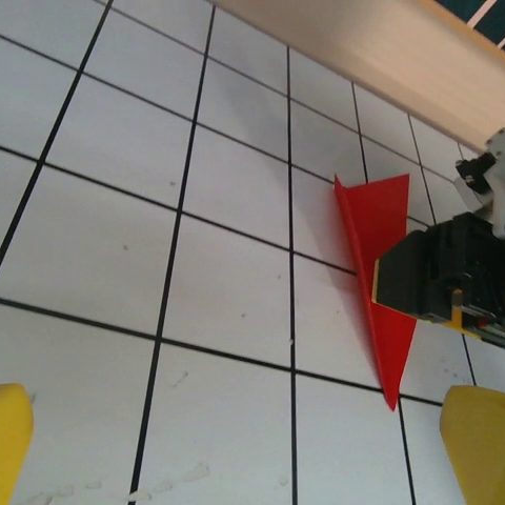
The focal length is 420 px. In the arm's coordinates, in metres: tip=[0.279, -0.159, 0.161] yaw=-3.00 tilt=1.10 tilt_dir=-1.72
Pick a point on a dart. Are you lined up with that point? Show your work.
Dart: at (374, 215)
Where the gripper would land if lowered straight down: (86, 464)
Gap right in the image ≈ 0.227 m
Gap up in the image ≈ 0.226 m
Image right, in the arm's axes = (cos(yaw), sin(yaw)) = (cos(-3.00), sin(-3.00)) = (-0.990, -0.141)
Image up, in the arm's axes = (-sin(yaw), cos(yaw)) = (0.141, -0.990)
Move = gap right × image right + gap up × image up = 0.227 × (-0.990, -0.141) + 0.226 × (0.141, -0.990) = (-0.193, -0.256) m
Target = tip + move = (0.279, -0.159) + (-0.193, -0.256) = (0.086, -0.415) m
Distance to move = √((-0.193)² + (-0.256)²) = 0.321 m
Lined up (within 0.02 m)? 0.321 ≥ 0.02, so no
